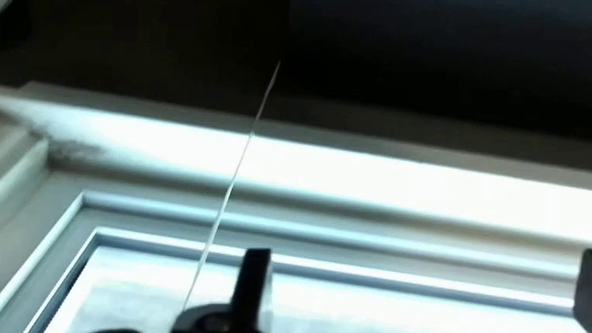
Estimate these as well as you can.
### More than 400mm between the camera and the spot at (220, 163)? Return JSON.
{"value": true}

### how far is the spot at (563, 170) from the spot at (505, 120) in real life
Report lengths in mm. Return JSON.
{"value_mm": 154}

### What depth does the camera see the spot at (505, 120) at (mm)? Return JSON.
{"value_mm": 638}

